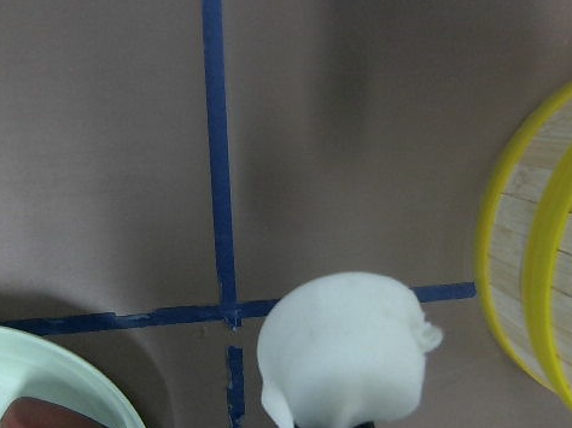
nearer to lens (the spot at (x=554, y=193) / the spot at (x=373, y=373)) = The spot at (x=373, y=373)
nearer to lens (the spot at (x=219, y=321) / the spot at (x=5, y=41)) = The spot at (x=5, y=41)
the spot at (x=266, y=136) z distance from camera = 30.0 cm
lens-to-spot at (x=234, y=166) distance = 30.1 cm
